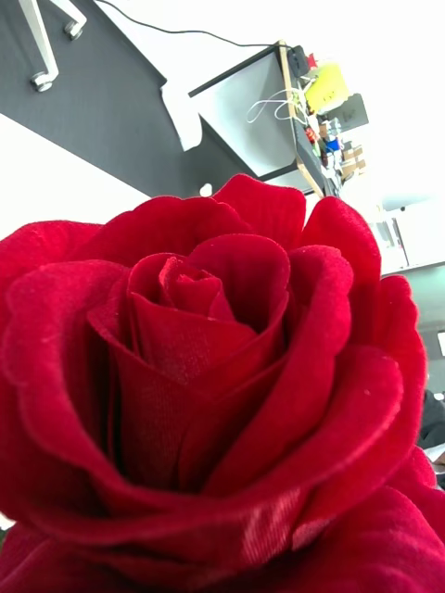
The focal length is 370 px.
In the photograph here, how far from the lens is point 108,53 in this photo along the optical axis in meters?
1.755

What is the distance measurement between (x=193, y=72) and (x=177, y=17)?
34.3 cm

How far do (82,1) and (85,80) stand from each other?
427 mm

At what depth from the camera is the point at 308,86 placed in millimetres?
2087

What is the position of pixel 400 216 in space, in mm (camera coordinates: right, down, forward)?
(1668, -745, 3343)

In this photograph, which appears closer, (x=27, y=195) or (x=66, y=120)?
(x=27, y=195)

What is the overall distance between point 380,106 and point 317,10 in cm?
85.6

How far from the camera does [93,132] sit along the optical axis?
1.574 metres

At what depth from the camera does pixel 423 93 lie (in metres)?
2.272

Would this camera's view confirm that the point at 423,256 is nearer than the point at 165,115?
No

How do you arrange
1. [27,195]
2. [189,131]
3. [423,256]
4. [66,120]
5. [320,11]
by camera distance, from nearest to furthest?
[27,195] → [66,120] → [320,11] → [189,131] → [423,256]

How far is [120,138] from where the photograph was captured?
5.645 ft

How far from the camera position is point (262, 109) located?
2379 mm

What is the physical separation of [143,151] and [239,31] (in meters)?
0.792

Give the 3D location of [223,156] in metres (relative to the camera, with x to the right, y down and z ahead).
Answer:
(0.025, -1.051, 2.708)

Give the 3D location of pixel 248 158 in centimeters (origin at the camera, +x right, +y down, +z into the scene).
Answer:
(22.5, -109.6, 288.1)

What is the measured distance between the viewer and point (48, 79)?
132.8 centimetres

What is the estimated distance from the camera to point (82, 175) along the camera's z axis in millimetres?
472

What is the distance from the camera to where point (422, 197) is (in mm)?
3422

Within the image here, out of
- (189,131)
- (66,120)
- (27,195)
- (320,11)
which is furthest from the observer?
(189,131)

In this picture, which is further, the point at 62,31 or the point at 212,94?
the point at 212,94

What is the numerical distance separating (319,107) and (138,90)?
1.049 m

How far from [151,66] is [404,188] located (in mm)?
2451
